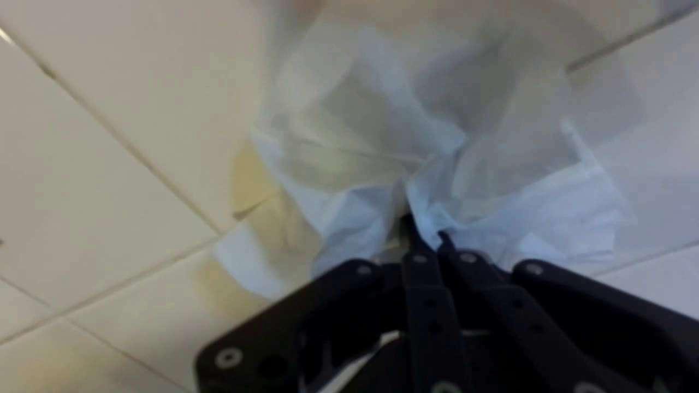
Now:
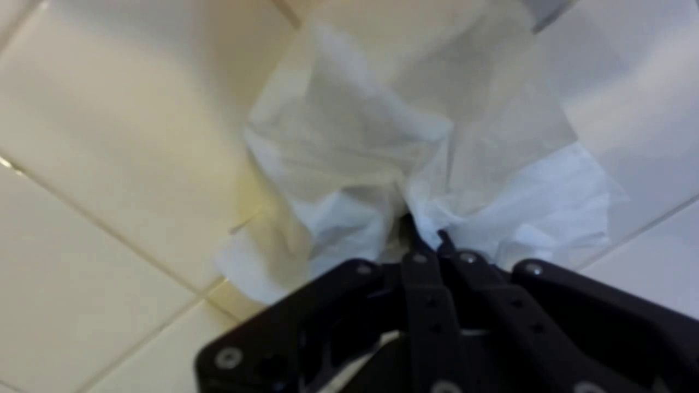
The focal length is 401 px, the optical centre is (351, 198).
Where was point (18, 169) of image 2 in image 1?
[48, 75]
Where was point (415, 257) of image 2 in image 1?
on the gripper
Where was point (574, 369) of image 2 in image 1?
on the gripper
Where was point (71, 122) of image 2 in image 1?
[115, 34]
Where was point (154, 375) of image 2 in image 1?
[160, 299]
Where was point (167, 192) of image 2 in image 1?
[208, 129]
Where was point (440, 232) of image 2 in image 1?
moved
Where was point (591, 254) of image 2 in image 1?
[613, 263]
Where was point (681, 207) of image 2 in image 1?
out of view
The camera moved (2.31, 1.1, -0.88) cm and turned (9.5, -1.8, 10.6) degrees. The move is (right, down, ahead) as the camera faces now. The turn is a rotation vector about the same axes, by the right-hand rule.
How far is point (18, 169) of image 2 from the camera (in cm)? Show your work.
In image 1: (48, 75)
Lens distortion: small
Corrected for the turn = (48, 75) rotated by (-9.5, 1.8, -10.6) degrees = (64, 200)
Disparity in x = 64 − 18 = 46 px
Pixels from centre = 64 − 351 = -287 px
Depth = (focal length × move right − pixels from centre × move ahead) / disparity = (401 × 2.31 − (-287) × (-0.88)) / 46 = (926.31 − 252.56) / 46 = 673.75 / 46 = 14.6 cm
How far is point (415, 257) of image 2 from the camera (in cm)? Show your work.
In image 1: it moves with the camera, so can't triangulate
Depth by eye ≈ 12.8 cm
